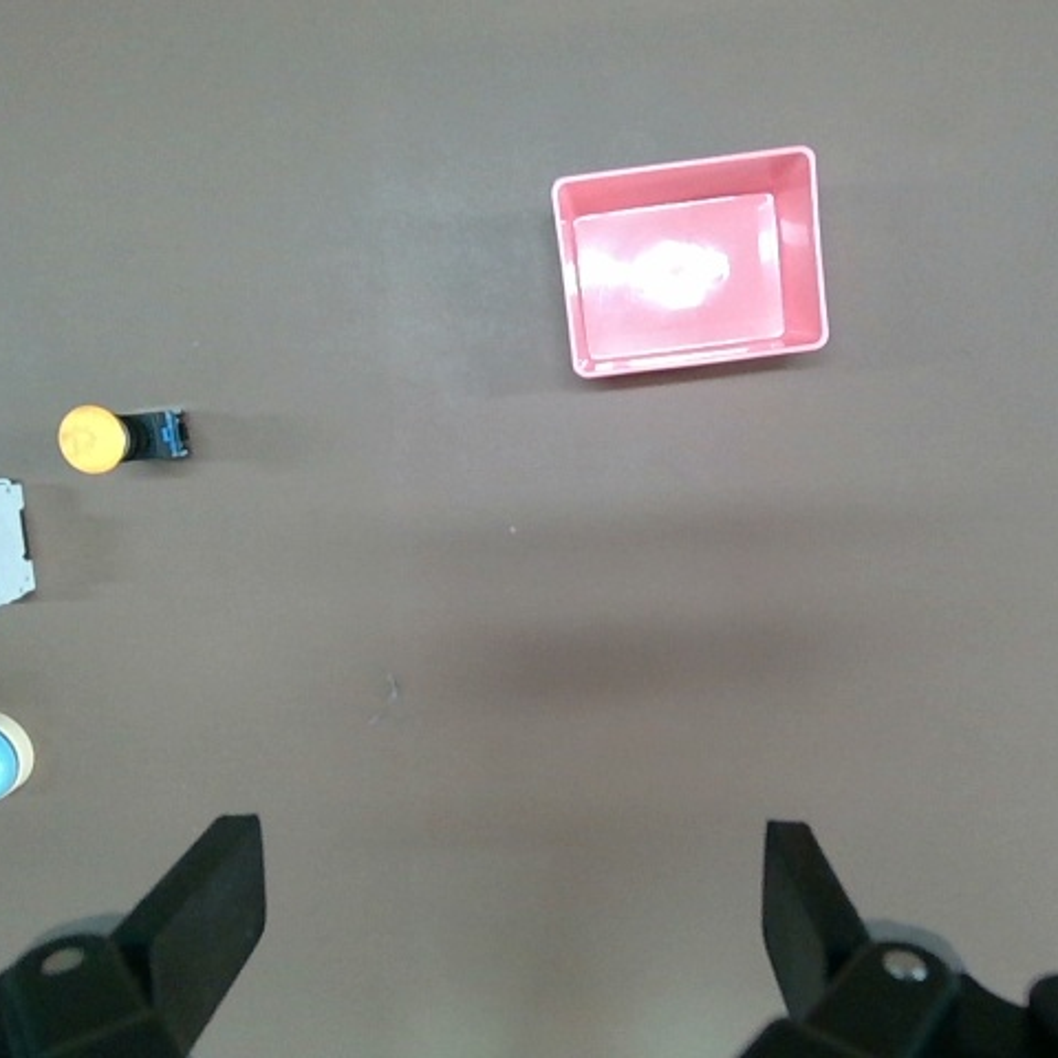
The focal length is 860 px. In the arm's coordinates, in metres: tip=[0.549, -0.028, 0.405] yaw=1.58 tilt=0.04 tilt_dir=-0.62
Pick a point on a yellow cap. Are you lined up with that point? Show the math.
Yellow cap: pixel (91, 430)
Where the gripper would land: (572, 529)
Gap right in the picture ≈ -0.273 m
Gap up in the picture ≈ 0.072 m
Picture right, in the arm's axes = (cos(yaw), sin(yaw)) = (cos(1.58), sin(1.58)) = (-0.009, 1.000)
Picture up, in the arm's axes = (-sin(yaw), cos(yaw)) = (-1.000, -0.009)
Move = gap right * picture right + gap up * picture up = -0.273 * (-0.009, 1.000) + 0.072 * (-1.000, -0.009) = (-0.070, -0.274) m
Goal = tip + move = (0.549, -0.028) + (-0.070, -0.274) = (0.479, -0.302) m
Length of the move = sqrt((-0.070)^2 + (-0.274)^2) = 0.283 m
Lined up (within 0.02 m)? 0.283 >= 0.02, so no
